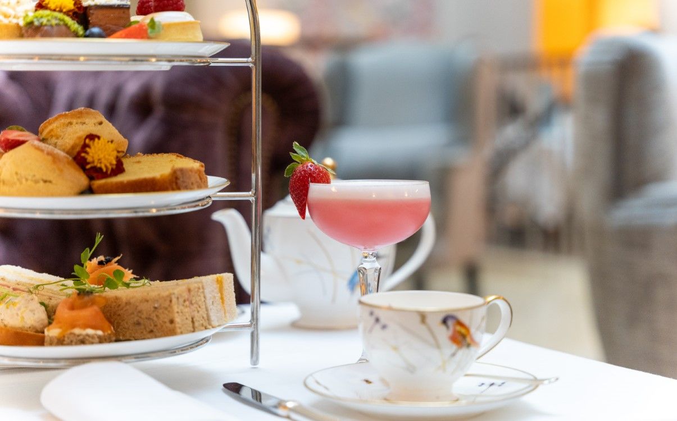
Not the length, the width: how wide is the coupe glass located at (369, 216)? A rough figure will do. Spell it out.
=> Nine centimetres.
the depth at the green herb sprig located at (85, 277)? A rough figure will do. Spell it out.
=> One hundred four centimetres.
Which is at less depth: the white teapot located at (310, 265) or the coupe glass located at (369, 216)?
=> The coupe glass.
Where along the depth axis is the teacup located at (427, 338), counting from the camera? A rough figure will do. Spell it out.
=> Ninety centimetres.
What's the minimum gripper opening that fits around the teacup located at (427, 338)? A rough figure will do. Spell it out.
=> Ten centimetres.
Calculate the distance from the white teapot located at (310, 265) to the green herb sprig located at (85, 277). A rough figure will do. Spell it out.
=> Twenty-five centimetres.
